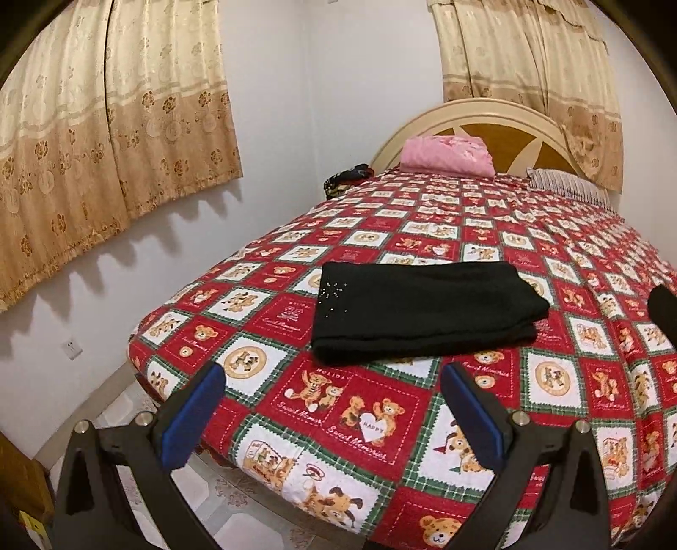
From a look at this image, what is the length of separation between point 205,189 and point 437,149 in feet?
4.311

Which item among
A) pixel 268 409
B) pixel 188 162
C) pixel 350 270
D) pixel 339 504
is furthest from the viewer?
pixel 188 162

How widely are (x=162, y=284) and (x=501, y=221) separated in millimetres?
1423

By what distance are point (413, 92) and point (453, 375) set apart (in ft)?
6.666

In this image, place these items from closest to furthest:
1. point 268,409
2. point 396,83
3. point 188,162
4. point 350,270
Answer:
1. point 268,409
2. point 350,270
3. point 188,162
4. point 396,83

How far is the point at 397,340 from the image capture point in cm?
26.1

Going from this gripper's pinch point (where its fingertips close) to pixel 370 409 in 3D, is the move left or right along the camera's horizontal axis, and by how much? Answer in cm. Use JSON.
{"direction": "right", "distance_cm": 3.7}

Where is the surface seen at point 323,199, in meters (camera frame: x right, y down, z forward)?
(-0.064, -0.802, 2.221)

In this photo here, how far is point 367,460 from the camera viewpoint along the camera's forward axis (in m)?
0.179

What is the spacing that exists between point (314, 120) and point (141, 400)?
229.8 centimetres

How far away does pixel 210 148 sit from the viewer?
1083 mm

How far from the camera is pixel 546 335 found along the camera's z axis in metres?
0.249

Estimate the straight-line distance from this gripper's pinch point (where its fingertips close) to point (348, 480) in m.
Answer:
0.125

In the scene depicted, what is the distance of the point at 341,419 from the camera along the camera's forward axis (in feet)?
0.712

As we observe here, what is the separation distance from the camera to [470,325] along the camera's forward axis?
0.831ft

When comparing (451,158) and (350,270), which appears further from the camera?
(451,158)

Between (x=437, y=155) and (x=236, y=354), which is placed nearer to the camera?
(x=236, y=354)

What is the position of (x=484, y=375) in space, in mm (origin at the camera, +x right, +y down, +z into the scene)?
(160, 91, 226)

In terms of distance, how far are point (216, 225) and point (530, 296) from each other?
144.5 cm

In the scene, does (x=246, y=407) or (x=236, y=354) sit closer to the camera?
(x=246, y=407)

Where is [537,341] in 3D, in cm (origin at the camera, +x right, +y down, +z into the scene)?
(26.0, 6.6, 24.6)

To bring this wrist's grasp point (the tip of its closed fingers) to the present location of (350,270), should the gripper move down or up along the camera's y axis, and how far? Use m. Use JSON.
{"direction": "up", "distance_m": 0.060}

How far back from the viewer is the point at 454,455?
6.50 inches

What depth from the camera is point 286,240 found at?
623 mm

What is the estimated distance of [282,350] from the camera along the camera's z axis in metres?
0.300

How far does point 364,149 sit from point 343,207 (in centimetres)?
130.4

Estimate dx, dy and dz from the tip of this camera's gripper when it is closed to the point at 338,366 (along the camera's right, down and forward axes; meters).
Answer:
(0.009, 0.049, 0.142)
